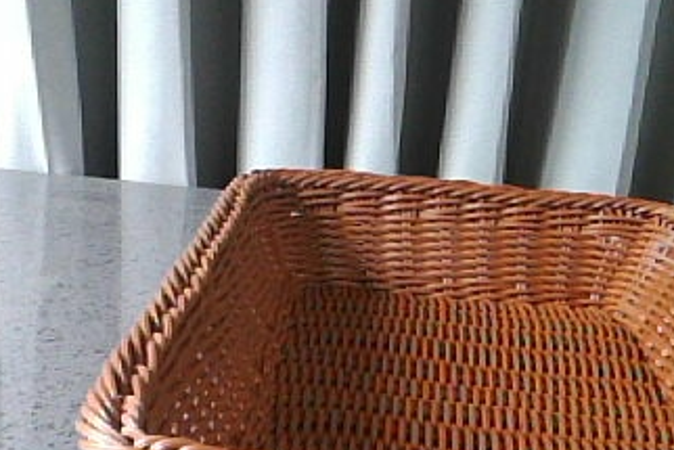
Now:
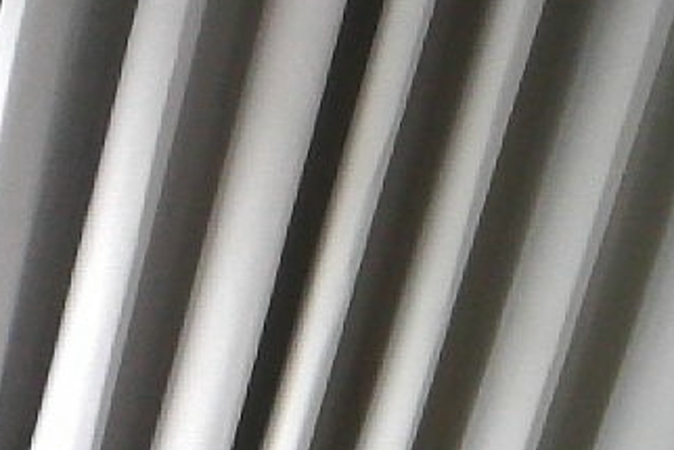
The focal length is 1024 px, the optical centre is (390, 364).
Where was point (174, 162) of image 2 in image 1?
out of view
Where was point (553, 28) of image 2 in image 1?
out of view
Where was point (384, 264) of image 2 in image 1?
out of view
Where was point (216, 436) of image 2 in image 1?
out of view
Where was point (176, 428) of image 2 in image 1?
out of view
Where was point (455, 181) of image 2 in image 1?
out of view
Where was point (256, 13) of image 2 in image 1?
out of view
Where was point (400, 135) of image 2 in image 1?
out of view
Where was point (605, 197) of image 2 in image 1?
out of view
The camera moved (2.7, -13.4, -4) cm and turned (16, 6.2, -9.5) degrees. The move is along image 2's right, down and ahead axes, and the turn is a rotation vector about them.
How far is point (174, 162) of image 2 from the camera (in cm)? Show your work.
Same point in image 1: out of view, so can't triangulate
Depth by eye ≈ 78.1 cm
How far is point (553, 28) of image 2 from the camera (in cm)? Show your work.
Same point in image 1: out of view, so can't triangulate
Depth by eye ≈ 78.3 cm
